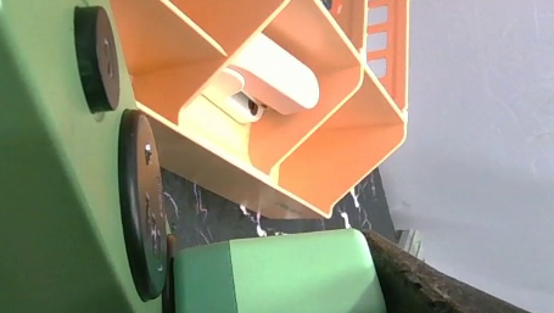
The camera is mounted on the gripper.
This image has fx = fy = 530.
camera proximity the spot at (513, 235) vs the spot at (18, 246)	the spot at (18, 246)
the spot at (16, 273) camera range	65 mm
3D distance between the spot at (16, 273) and the spot at (389, 140)	297 mm
depth at the spot at (404, 59)	356 mm
range the spot at (401, 113) to the spot at (513, 235)	375 mm
the spot at (404, 59) distance from the spot at (18, 246)	324 mm
